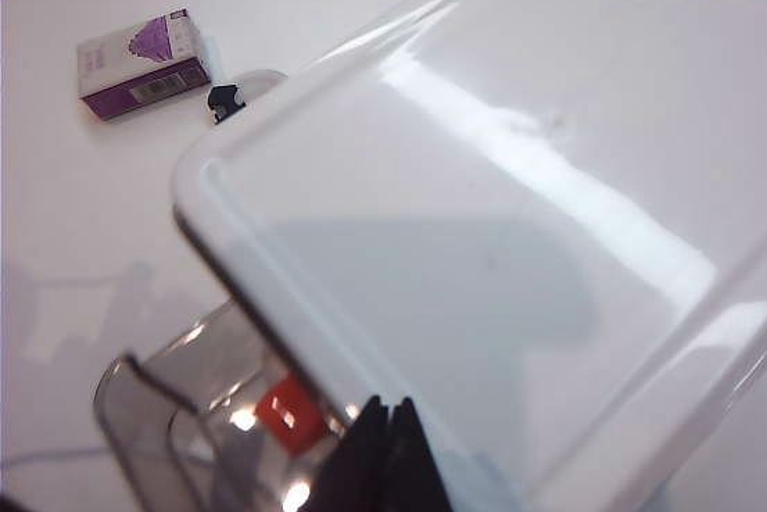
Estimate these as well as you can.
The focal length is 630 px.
Edge to edge, the purple-and-white box near <131, 68> spans 53 mm.
